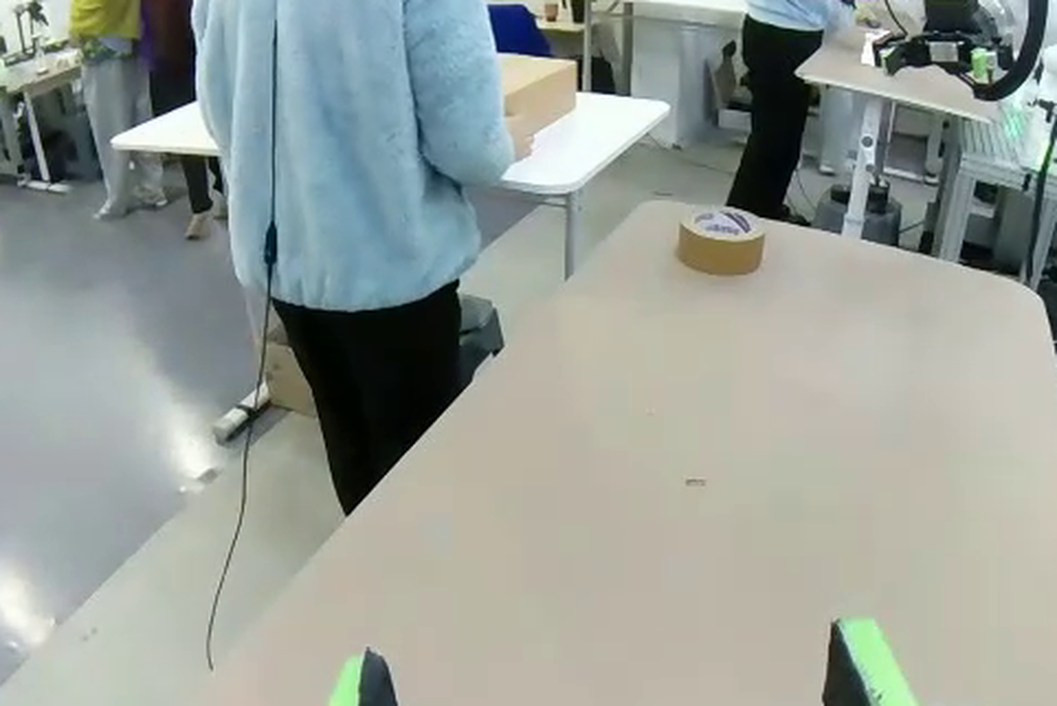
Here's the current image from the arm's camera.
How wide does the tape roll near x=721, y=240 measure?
103mm
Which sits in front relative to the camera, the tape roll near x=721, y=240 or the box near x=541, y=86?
the tape roll
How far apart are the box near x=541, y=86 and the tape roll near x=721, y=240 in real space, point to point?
635mm
